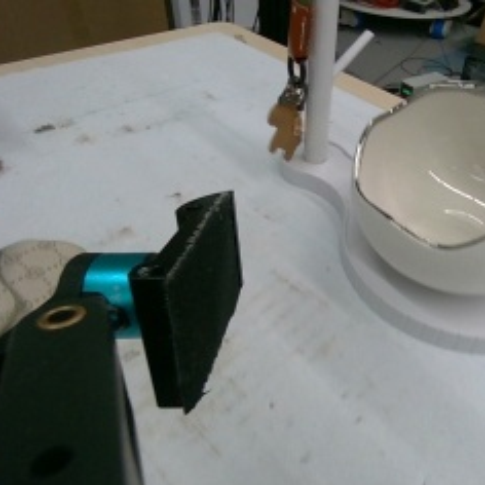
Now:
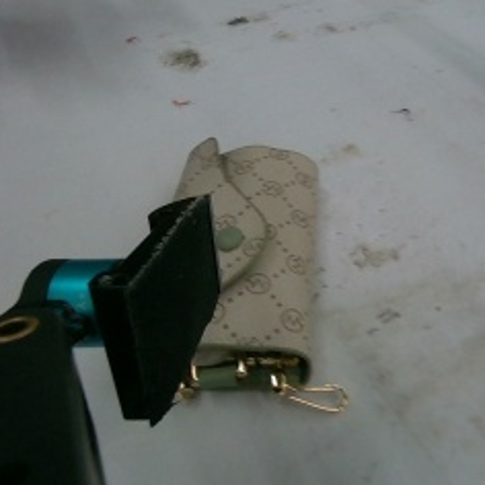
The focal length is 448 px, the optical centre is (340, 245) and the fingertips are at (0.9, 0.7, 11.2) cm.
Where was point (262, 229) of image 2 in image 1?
[13, 306]
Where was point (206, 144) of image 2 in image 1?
out of view
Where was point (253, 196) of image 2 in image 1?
[15, 280]
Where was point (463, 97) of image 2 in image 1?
[227, 178]
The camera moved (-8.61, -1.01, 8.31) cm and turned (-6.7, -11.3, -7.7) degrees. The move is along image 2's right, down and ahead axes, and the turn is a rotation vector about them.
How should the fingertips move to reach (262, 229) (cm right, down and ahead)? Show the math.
Same point in image 1: (13, 306)
Lens distortion: small
Without the rotation = (13, 306) rotated by (6.7, 11.3, 7.7) degrees = (132, 216)
Parallax in x = 132 − 262 = -130 px
Pixels from centre = 132 − 340 = -208 px
Depth = (focal length × move right − pixels from centre × move ahead) / parallax = (448 × (-8.61) − (-208) × 8.31) / (-130) = (-3857.28 − (-1728.48)) / (-130) = -2128.8 / (-130) = 16.4 cm
Right of the camera = (x − centre x) × depth / focal length = (262 − 340) × 16.4 / 448 = -2.9 cm
Down from the camera = (y − centre y) × depth / focal length = (229 − 245) × 16.4 / 448 = -0.6 cm
Offset = (right, down, depth) − fingertips = (-2.9, -0.6, 16.4) − (0.9, 0.7, 11.2) = (-3.8, -1.3, 5.2) cm
Between the fingers? no
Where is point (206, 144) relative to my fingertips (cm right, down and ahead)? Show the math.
Same point in image 1: out of view, so can't triangulate
Estimated depth ≈ 19.6 cm
Right of the camera = (x − centre x) × depth / focal length = (206 − 340) × 19.6 / 448 = -5.9 cm
Down from the camera = (y − centre y) × depth / focal length = (144 − 245) × 19.6 / 448 = -4.4 cm
Offset = (right, down, depth) − fingertips = (-5.9, -4.4, 19.6) − (0.9, 0.7, 11.2) = (-6.8, -5.1, 8.4) cm
Between the fingers? no
